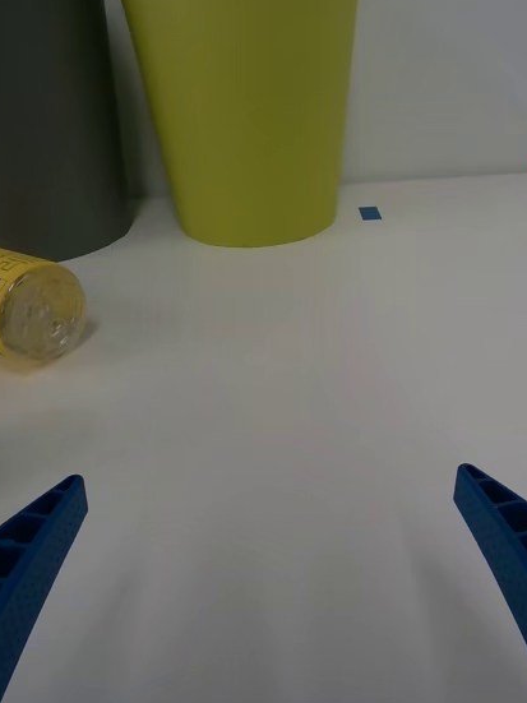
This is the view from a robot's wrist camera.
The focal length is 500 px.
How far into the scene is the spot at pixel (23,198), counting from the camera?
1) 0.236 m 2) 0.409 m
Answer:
2)
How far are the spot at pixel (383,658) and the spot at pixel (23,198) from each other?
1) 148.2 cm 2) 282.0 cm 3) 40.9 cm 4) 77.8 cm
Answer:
3)
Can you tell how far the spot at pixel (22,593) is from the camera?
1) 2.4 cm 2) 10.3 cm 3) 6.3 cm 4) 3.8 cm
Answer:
2)
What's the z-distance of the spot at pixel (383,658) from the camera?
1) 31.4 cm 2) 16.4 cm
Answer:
2)
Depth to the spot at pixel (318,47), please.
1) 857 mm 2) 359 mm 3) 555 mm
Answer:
2)
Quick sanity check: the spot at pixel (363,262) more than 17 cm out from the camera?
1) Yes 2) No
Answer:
1)
